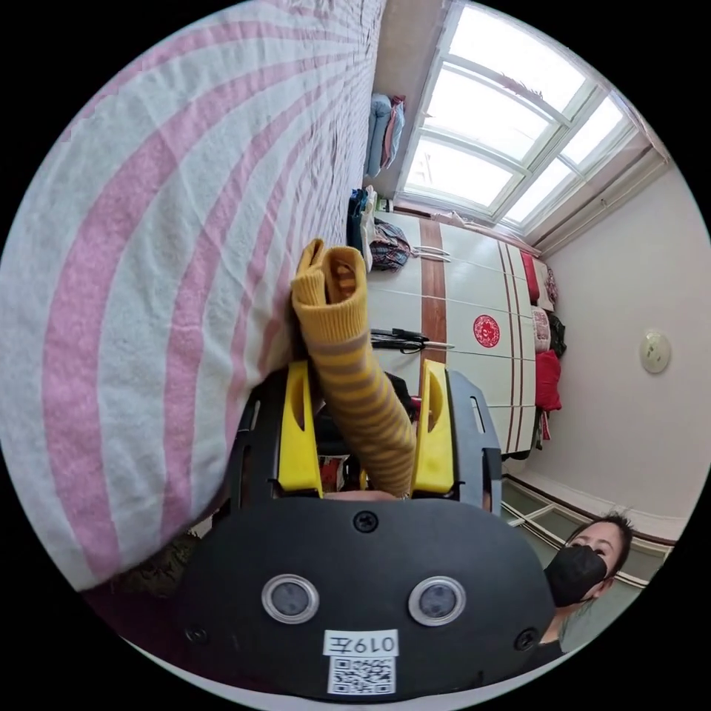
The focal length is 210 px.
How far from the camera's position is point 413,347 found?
72.39 inches

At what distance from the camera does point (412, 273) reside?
197.5cm

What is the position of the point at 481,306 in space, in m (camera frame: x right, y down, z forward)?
(1.339, -0.567, 1.986)

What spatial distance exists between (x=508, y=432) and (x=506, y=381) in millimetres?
577

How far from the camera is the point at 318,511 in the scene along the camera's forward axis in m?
0.047

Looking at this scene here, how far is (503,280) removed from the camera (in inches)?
81.30

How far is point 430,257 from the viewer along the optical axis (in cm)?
201.7

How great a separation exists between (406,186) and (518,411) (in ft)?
10.168

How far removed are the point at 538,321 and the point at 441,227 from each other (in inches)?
66.09

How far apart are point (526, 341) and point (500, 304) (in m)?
0.544

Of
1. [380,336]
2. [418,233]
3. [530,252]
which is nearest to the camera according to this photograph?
[380,336]

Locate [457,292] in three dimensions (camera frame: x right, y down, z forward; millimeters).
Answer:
(1042, -690, 1984)

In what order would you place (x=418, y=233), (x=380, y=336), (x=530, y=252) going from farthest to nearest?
1. (x=530, y=252)
2. (x=418, y=233)
3. (x=380, y=336)

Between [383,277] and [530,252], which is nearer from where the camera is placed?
[383,277]

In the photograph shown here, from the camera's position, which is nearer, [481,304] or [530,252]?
[481,304]

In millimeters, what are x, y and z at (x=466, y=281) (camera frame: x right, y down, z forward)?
(1192, -841, 2014)

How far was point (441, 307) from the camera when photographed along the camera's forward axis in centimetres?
195.0

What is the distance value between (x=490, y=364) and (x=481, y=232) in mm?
1832

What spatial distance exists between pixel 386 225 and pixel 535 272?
7.432 feet

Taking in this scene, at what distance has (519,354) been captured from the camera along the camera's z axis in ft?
6.391

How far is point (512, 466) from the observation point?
2.551 m

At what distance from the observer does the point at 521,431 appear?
1.855 meters
